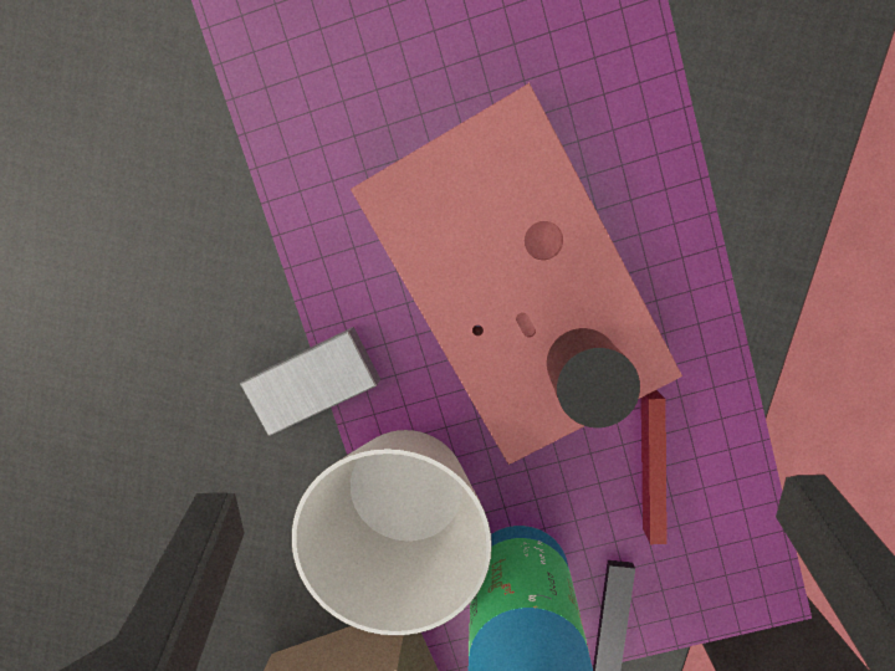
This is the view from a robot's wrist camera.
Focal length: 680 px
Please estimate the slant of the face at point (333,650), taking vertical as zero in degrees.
0 degrees
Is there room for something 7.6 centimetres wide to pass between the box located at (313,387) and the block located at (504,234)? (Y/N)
N
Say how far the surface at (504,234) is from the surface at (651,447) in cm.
13.6 centimetres
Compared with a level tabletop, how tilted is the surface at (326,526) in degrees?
79 degrees
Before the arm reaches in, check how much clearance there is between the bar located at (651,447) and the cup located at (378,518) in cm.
9.2 centimetres
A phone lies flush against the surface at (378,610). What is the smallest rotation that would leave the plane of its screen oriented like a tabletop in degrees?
79 degrees
